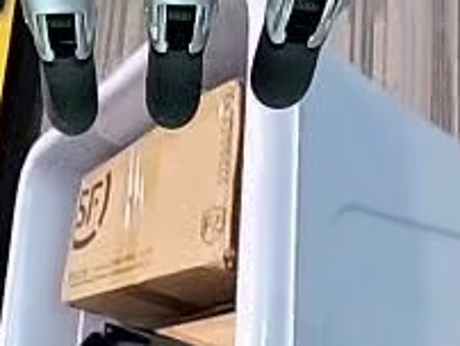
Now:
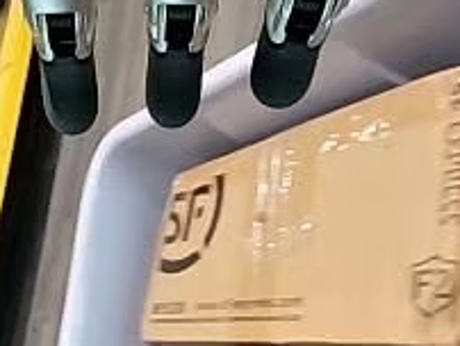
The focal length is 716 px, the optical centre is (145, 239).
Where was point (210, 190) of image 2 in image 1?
[103, 184]
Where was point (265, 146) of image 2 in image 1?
[132, 149]
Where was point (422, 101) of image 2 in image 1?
[209, 106]
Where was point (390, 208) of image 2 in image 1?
[194, 180]
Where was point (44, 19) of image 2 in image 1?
on the gripper
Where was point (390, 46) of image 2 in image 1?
hidden
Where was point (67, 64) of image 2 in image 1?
on the gripper
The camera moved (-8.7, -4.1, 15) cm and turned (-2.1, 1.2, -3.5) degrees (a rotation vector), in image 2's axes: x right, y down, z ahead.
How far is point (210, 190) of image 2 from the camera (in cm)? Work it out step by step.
Match in image 1: (103, 184)
Lens distortion: small
Without the rotation = (103, 184) rotated by (2.1, -1.2, 3.5) degrees = (92, 154)
Parallax in x = 92 - 210 = -118 px
Pixels from centre = 92 - 145 = -53 px
Depth = (focal length × move right - pixels from centre × move ahead) / parallax = (716 × (-8.7) - (-53) × 15) / (-118) = (-6229.2 - (-795)) / (-118) = -5434.2 / (-118) = 46.1 cm
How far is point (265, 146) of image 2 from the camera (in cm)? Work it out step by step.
Match in image 1: (132, 149)
Lens distortion: small
Without the rotation = (132, 149) rotated by (2.1, -1.2, 3.5) degrees = (123, 121)
Parallax in x = 123 - 265 = -142 px
Pixels from centre = 123 - 145 = -22 px
Depth = (focal length × move right - pixels from centre × move ahead) / parallax = (716 × (-8.7) - (-22) × 15) / (-142) = (-6229.2 - (-330)) / (-142) = -5899.2 / (-142) = 41.5 cm
